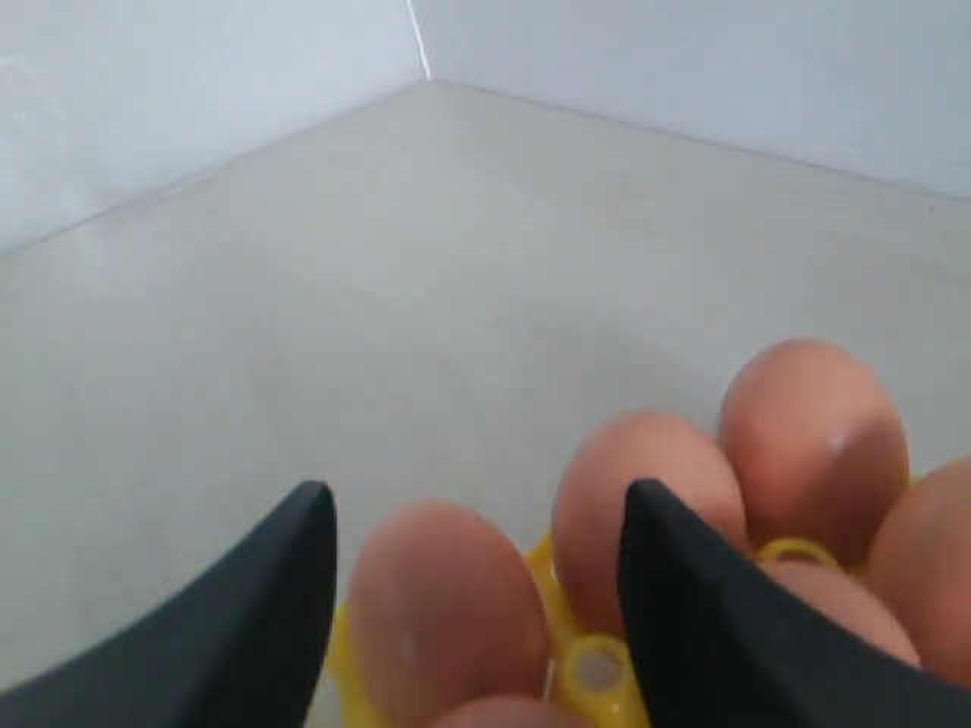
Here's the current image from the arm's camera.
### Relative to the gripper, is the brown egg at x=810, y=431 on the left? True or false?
False.

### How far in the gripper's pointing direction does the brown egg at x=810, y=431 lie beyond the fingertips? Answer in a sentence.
For the fingertips to be even with the brown egg at x=810, y=431, the arm must advance 4.5 cm.

